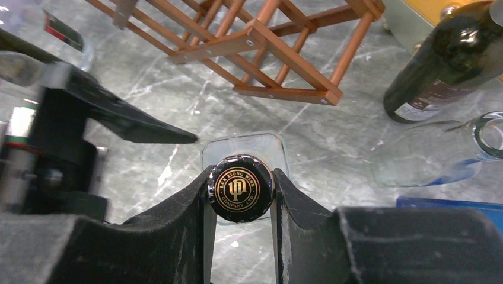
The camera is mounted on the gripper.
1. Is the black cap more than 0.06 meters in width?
No.
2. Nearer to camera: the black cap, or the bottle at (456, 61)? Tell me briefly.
The black cap is closer to the camera.
